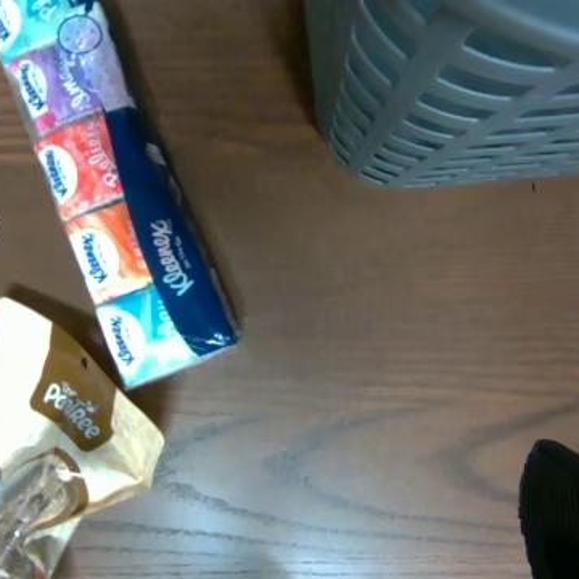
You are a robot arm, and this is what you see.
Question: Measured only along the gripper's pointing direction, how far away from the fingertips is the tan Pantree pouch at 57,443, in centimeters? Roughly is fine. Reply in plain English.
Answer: Counting only the direction the gripper points, the tan Pantree pouch at 57,443 is ahead of the jaw tips by 18 centimeters.

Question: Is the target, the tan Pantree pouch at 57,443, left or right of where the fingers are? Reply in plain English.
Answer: In the photo, the tan Pantree pouch at 57,443 is found to the left of the gripper.

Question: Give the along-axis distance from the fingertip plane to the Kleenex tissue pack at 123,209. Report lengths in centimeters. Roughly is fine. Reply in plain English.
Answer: The remaining forward travel before the fingers are even with the Kleenex tissue pack at 123,209 is 22 centimeters.

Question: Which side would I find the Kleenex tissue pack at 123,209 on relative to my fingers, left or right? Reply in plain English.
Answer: To line up with the Kleenex tissue pack at 123,209, the gripper must shift left.

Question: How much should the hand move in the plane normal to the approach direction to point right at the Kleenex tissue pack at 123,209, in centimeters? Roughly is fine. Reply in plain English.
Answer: The sideways and vertical offset from the gripper's axis to the Kleenex tissue pack at 123,209 is 5 centimeters to the left and 2 centimeters down.

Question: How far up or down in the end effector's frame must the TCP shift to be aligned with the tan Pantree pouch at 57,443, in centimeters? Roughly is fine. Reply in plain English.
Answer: The TCP, moving up or down in the tool frame to center on the tan Pantree pouch at 57,443, needs to go 16 centimeters down.

